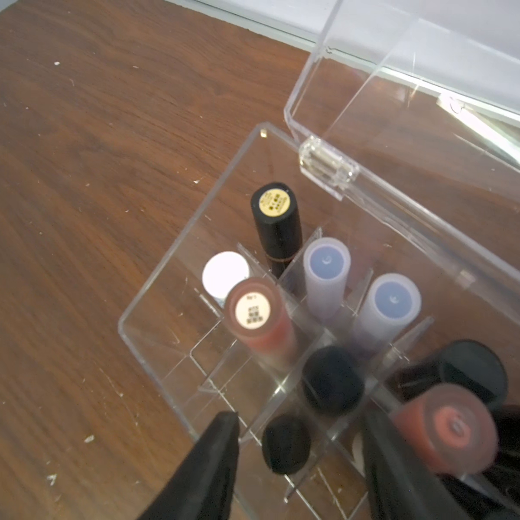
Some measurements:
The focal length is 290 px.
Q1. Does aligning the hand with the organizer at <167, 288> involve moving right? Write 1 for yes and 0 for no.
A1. 0

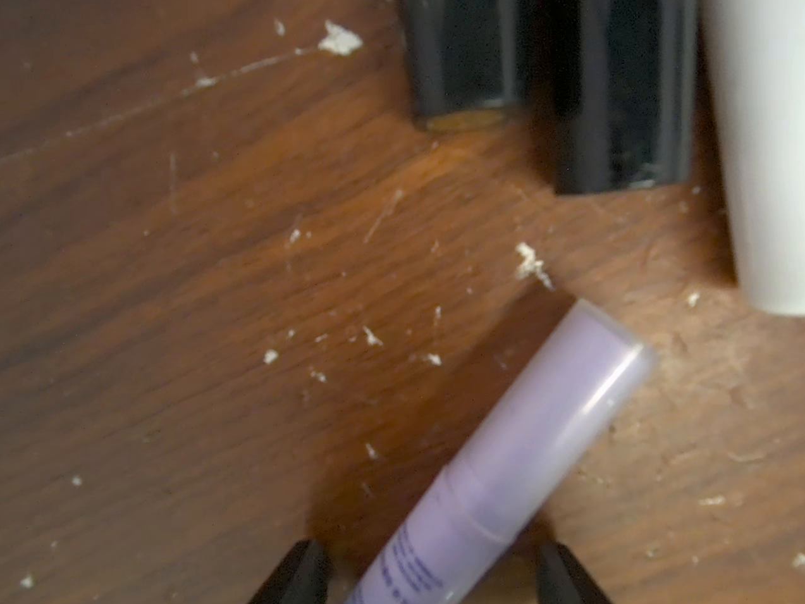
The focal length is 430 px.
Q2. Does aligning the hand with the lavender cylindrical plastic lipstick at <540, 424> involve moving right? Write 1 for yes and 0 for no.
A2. 1

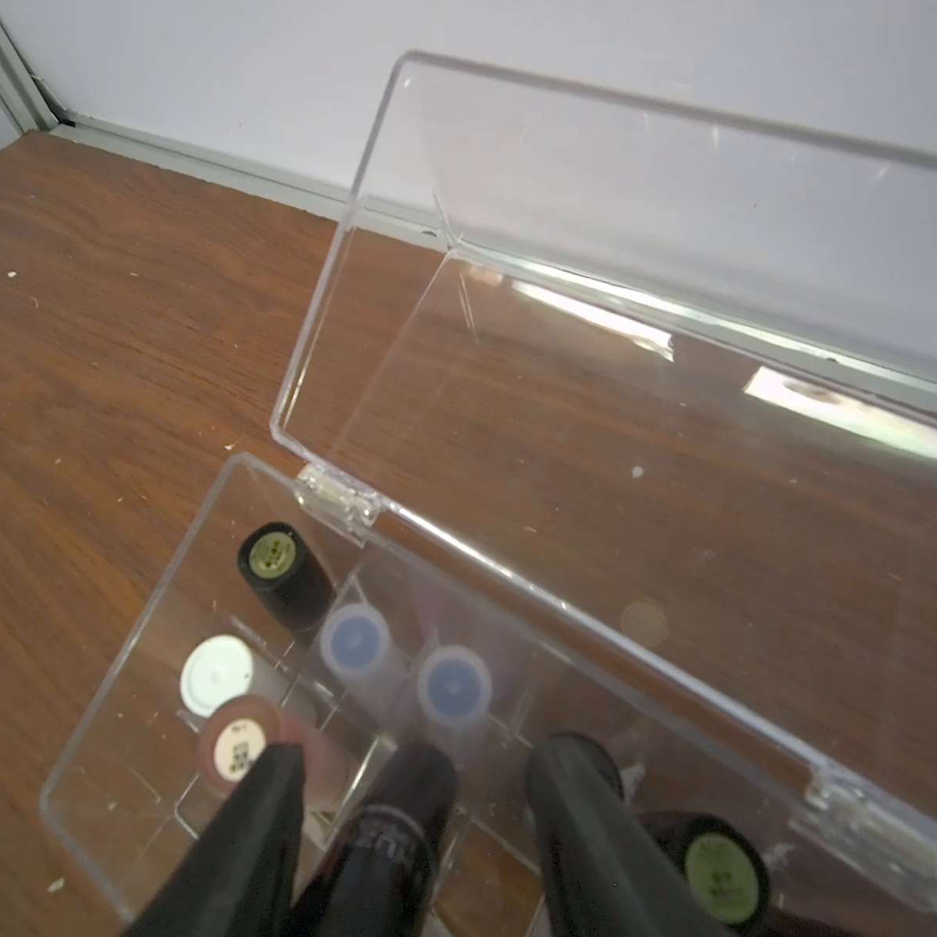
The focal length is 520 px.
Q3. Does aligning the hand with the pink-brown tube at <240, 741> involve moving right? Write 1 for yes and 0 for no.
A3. 0

